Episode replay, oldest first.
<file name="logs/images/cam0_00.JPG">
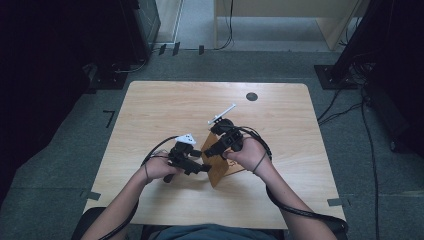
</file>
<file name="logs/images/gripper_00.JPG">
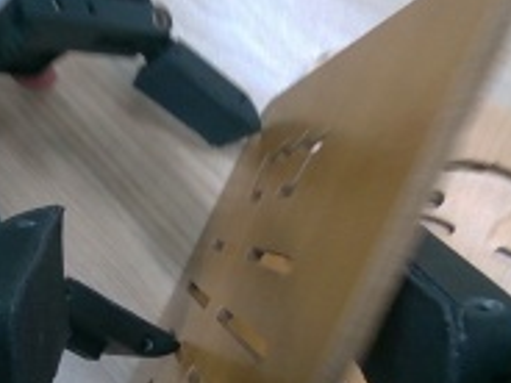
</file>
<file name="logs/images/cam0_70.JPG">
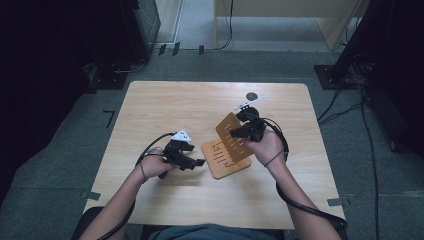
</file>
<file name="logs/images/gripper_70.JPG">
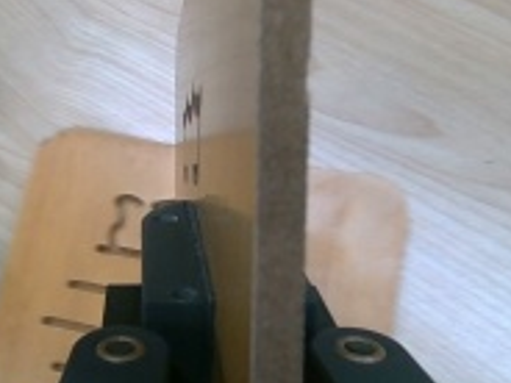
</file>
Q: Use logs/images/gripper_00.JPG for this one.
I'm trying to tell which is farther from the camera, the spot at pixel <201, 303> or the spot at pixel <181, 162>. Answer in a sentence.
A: It would be the spot at pixel <181, 162>.
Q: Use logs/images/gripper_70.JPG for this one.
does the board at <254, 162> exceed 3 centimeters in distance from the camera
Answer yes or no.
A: yes
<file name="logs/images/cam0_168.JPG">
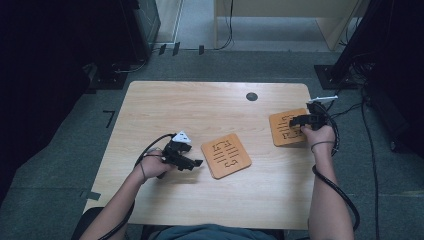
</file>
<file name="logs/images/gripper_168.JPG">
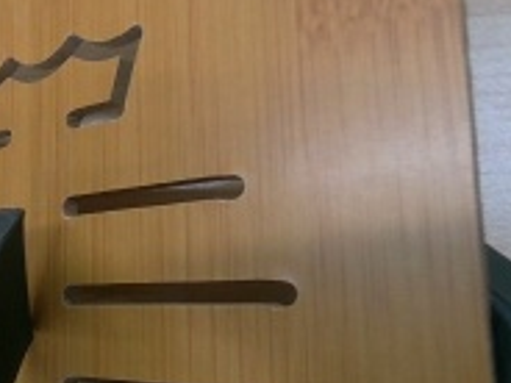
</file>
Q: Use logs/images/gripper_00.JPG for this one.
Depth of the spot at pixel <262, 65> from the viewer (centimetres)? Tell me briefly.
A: Roughly 22.1 centimeters.
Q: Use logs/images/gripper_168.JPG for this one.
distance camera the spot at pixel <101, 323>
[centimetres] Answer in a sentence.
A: The depth is 8.8 centimeters.
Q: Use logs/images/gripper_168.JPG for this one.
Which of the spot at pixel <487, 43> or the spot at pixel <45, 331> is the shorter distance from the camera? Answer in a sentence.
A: The spot at pixel <45, 331> is closer.
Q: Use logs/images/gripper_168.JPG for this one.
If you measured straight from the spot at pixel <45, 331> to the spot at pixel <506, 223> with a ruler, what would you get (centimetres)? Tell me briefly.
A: About 8.7 centimeters, straight-line.
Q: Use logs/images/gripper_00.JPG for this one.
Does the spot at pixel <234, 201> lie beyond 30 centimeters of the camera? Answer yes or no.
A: no
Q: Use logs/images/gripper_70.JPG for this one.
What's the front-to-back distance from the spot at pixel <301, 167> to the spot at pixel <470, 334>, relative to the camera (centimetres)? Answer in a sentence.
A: It's 14.9 centimeters deeper.
